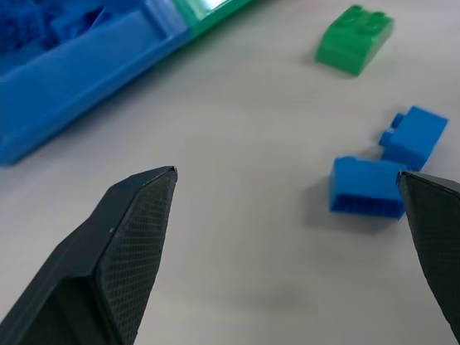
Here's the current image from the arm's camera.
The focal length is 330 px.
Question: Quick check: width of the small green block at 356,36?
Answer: 0.034 m

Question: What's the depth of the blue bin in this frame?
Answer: Around 0.190 m.

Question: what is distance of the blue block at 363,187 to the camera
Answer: I'd estimate 0.136 m.

